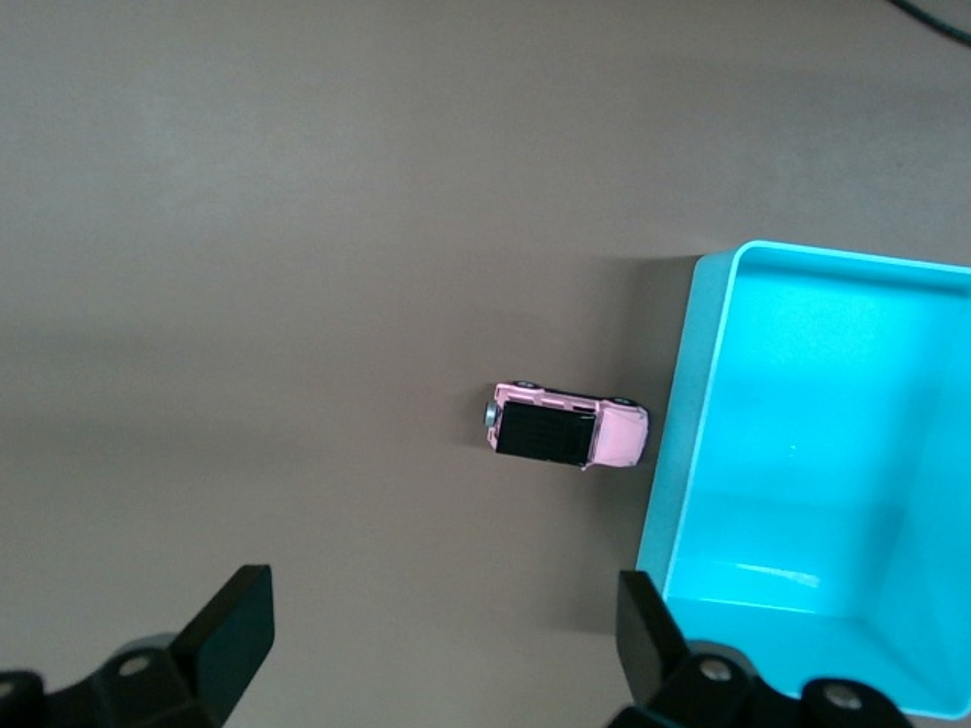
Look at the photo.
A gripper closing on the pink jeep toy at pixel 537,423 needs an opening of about 54 mm.
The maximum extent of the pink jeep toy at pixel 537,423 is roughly 128 mm.
